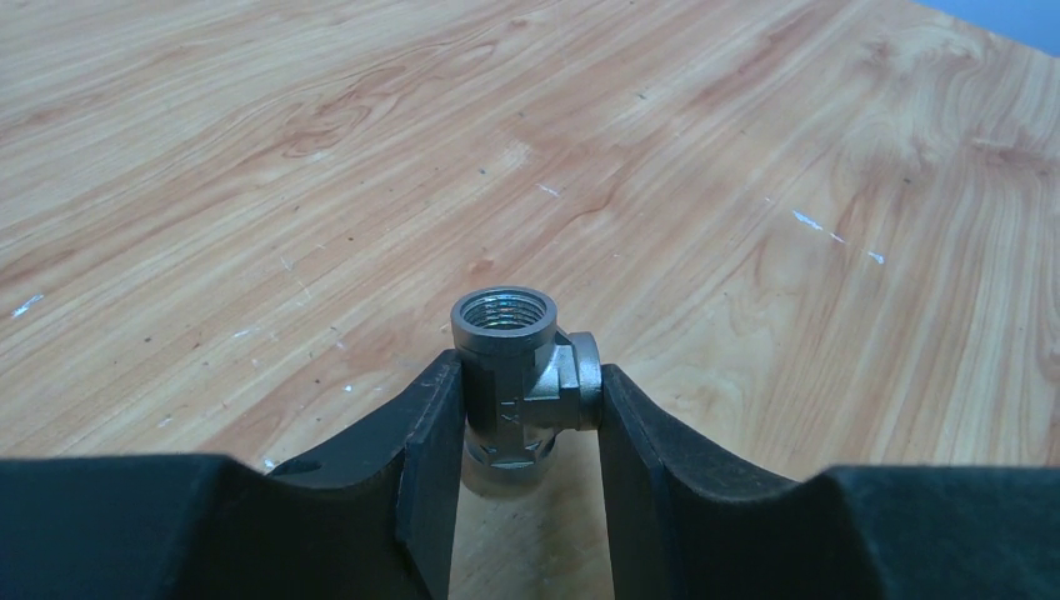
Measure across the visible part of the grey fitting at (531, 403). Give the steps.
Actual size ≈ 5.2 cm
Opposite edges: (520, 288), (539, 477)
Apparent size = sqrt((539 - 520)^2 + (477 - 288)^2) = 190 px
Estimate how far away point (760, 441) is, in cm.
16.9
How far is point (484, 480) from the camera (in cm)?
15.1
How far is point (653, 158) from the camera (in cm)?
24.8
